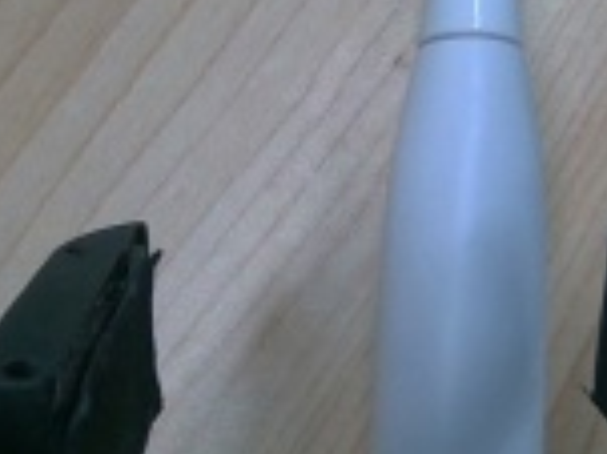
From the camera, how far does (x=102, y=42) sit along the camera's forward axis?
6.02 inches

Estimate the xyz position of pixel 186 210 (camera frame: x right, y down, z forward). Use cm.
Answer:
(-2.0, -0.3, 14.8)

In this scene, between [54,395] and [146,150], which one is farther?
[146,150]

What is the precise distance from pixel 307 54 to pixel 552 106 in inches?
1.63

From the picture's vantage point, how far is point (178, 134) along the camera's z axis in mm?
150

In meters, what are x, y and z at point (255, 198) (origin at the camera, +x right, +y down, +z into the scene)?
(-0.008, -0.005, 0.147)

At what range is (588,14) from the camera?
14.3 centimetres

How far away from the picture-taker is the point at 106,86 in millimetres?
152

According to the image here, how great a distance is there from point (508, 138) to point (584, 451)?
51mm

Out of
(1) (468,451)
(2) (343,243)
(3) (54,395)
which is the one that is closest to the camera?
(3) (54,395)

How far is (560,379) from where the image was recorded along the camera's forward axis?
13.7 centimetres

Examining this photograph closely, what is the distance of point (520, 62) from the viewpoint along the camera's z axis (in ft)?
0.42

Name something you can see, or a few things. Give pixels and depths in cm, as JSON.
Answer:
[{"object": "toothbrush handle", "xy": [460, 359], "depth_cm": 12.1}]

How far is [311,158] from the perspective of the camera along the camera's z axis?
14.7cm

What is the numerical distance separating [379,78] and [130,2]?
4.6cm

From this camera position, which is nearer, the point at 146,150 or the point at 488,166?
the point at 488,166

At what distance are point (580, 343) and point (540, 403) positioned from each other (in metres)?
0.02

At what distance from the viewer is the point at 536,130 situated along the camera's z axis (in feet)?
0.42
